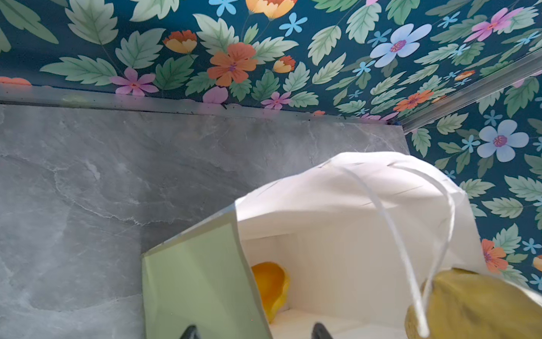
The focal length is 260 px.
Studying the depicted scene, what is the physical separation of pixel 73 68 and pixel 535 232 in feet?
2.973

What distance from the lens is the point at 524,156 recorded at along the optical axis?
0.607 meters

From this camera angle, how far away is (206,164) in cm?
38.9

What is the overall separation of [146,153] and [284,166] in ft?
0.760

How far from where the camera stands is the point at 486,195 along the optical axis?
25.95 inches

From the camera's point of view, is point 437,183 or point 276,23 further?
point 276,23

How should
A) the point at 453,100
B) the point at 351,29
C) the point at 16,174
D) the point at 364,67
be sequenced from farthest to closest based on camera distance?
the point at 453,100 → the point at 364,67 → the point at 351,29 → the point at 16,174

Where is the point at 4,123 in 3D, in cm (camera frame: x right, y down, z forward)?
(-29.5, -4.7, 27.1)

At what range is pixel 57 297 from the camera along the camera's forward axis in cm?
24.8

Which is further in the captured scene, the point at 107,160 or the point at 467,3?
the point at 467,3

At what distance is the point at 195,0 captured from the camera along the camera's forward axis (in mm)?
277

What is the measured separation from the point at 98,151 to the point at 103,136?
2.1 centimetres

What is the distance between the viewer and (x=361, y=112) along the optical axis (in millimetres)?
653

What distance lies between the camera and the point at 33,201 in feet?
0.863

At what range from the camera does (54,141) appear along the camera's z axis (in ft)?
0.956

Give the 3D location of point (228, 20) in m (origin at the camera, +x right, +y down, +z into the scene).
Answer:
(-0.051, -0.160, 0.310)

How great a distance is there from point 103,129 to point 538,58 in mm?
816
